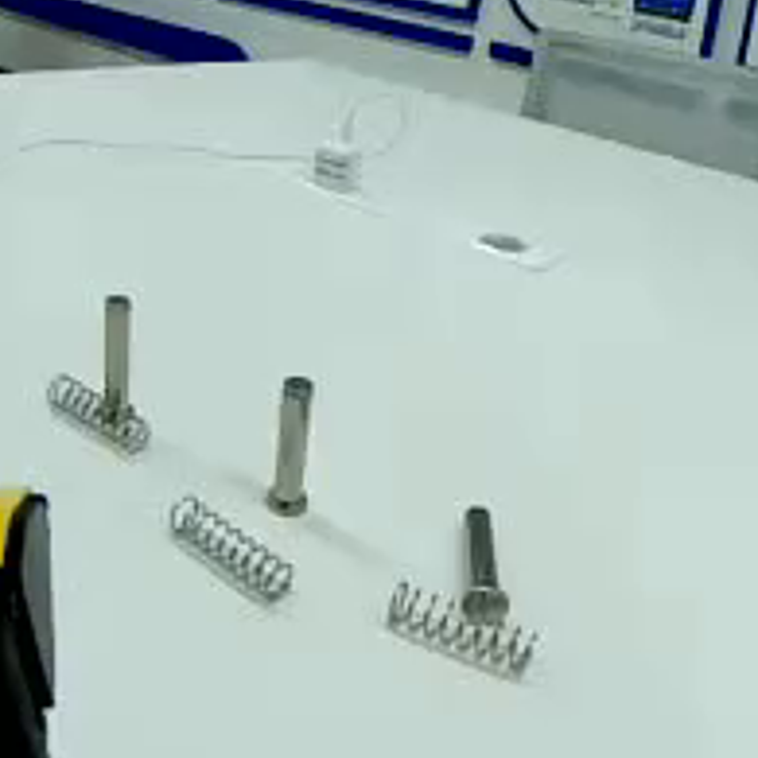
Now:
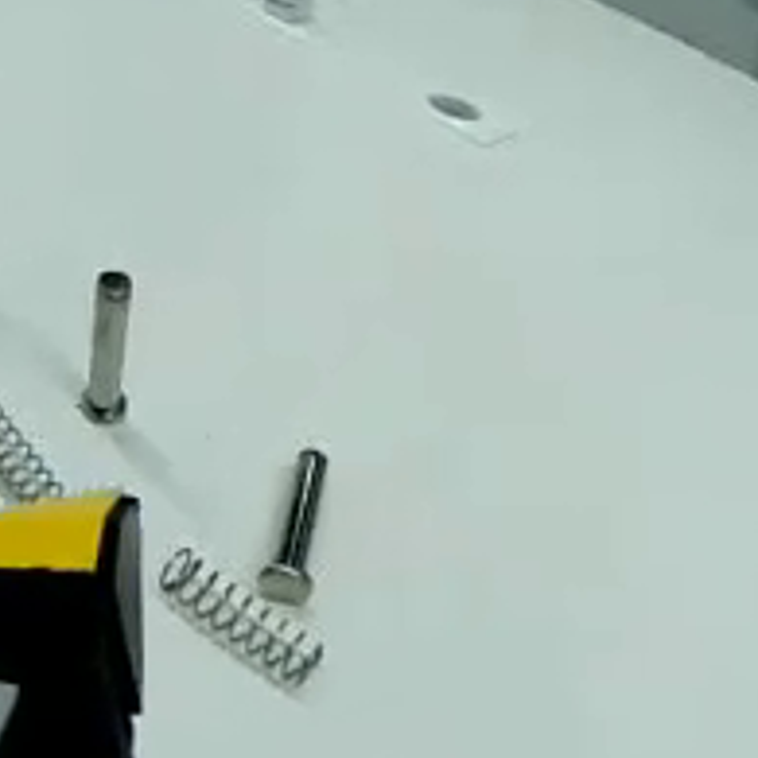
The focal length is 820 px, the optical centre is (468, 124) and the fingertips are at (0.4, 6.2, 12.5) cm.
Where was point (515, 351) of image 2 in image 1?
[616, 420]
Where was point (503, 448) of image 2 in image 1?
[629, 490]
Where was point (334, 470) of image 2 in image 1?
[496, 522]
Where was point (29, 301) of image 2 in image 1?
[196, 429]
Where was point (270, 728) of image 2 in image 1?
[505, 713]
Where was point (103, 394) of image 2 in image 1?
[287, 489]
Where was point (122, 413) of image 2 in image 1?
[304, 506]
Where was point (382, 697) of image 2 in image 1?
[589, 677]
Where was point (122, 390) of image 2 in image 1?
[303, 484]
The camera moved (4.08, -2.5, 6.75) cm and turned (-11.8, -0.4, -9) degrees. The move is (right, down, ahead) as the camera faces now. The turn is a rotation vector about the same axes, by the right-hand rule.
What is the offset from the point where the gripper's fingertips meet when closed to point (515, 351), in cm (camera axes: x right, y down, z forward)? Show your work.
In image 1: (616, 420)
Lens distortion: too large to triangulate
Depth ≈ 36.8 cm
Right of the camera ≈ 2.1 cm
Down from the camera ≈ 10.5 cm
From the fingertips = (right, down, depth) − fingertips = (2.1, 10.5, 36.8) − (0.4, 6.2, 12.5) = (1.7, 4.3, 24.3) cm
Between the fingers? no
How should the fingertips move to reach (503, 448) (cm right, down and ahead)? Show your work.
In image 1: (629, 490)
Lens distortion: too large to triangulate
Depth ≈ 30.8 cm
Right of the camera ≈ 1.4 cm
Down from the camera ≈ 12.9 cm
From the fingertips = (right, down, depth) − fingertips = (1.4, 12.9, 30.8) − (0.4, 6.2, 12.5) = (1.0, 6.7, 18.3) cm
Between the fingers? no
